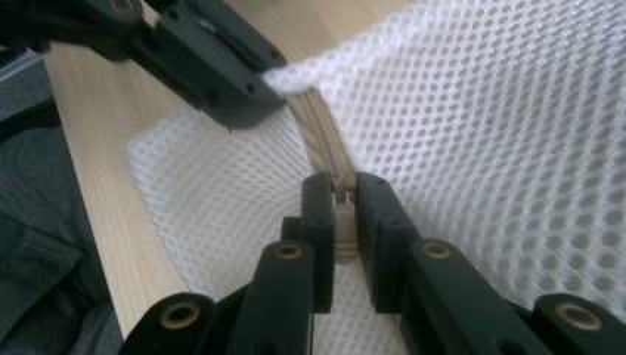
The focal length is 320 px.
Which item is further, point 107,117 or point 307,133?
point 107,117

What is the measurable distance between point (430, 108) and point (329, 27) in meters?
0.11

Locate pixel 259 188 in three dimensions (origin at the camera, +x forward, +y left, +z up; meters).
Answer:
(0.100, 0.017, -0.003)

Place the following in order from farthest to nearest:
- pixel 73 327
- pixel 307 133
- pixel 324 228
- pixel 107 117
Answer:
1. pixel 73 327
2. pixel 107 117
3. pixel 307 133
4. pixel 324 228

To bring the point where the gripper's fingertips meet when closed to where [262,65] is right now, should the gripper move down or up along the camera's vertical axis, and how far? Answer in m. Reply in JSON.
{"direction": "up", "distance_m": 0.043}

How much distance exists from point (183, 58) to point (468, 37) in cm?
8.4

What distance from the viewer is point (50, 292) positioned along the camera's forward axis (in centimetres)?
24.4

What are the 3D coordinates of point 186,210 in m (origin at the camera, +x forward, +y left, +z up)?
(0.104, 0.041, -0.011)

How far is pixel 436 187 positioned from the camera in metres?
0.10

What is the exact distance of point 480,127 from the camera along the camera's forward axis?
0.10 metres

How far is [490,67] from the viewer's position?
10.0cm

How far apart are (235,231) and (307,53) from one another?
0.12 metres

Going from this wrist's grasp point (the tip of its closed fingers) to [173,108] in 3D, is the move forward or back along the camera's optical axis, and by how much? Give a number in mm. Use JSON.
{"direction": "forward", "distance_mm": 71}

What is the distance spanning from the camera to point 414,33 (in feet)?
0.31

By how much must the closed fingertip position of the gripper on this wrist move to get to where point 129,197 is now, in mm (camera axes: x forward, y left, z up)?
(59, 107, -4)

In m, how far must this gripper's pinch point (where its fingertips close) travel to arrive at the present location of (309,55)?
0.10

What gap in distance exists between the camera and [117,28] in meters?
0.08

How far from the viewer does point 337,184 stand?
0.320 feet

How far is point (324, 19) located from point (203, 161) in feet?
0.41

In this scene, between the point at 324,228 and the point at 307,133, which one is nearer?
the point at 324,228

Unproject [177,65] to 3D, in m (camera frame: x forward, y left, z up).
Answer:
(0.089, 0.038, 0.031)

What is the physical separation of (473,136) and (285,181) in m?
0.06

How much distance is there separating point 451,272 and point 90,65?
0.778 feet

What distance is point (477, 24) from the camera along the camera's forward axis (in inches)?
3.81

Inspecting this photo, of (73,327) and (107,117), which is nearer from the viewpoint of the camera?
(107,117)

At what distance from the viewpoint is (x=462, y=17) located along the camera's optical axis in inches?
3.74

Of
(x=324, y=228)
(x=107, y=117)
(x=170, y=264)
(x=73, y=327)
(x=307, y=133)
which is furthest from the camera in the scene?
(x=73, y=327)
